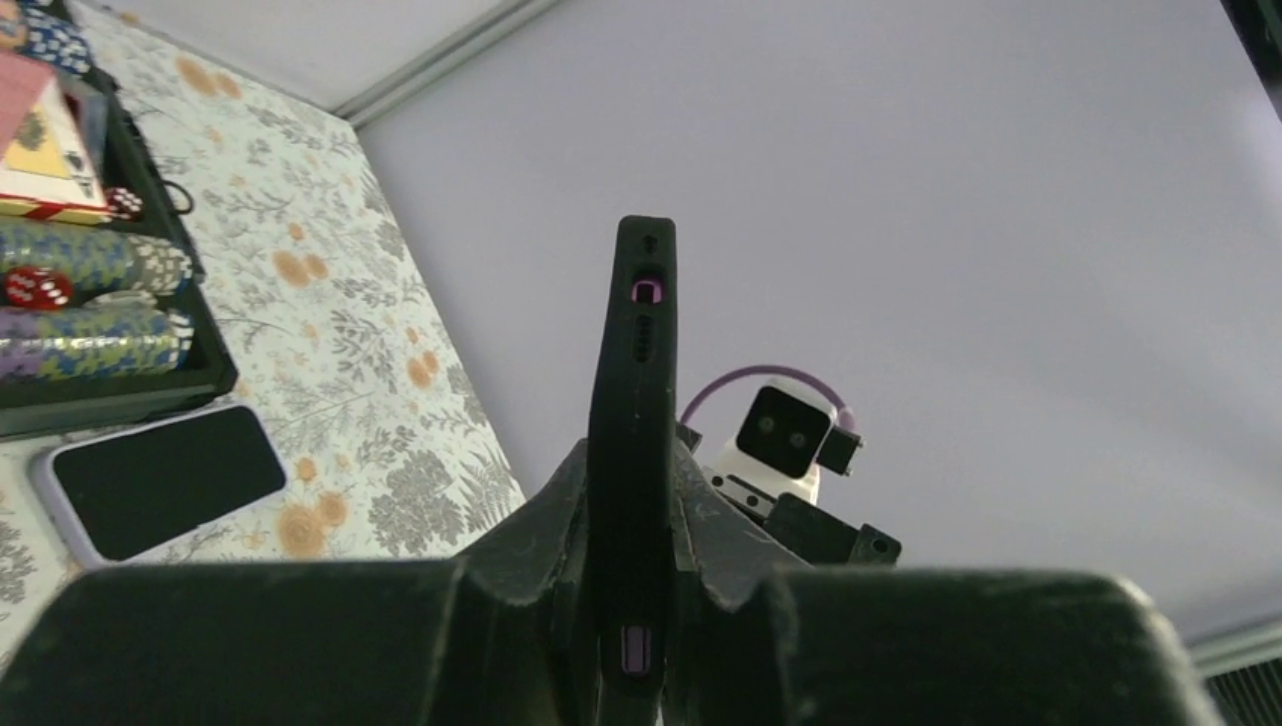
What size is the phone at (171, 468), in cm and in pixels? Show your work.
Real size ≈ 14.6 cm
Opposite edges: (54, 524), (262, 425)
Apparent size = sqrt((262 - 54)^2 + (524 - 425)^2) = 230 px
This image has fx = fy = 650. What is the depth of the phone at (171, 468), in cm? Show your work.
Distance from the camera = focal length * real size / apparent size = 650 * 14.6 / 230 = 41.3 cm
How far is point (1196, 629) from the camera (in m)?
0.74
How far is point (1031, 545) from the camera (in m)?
0.77
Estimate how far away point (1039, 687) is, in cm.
3.0
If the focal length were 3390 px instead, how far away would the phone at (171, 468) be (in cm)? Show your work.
Distance from the camera = focal length * real size / apparent size = 3390 * 14.6 / 230 = 215.2 cm
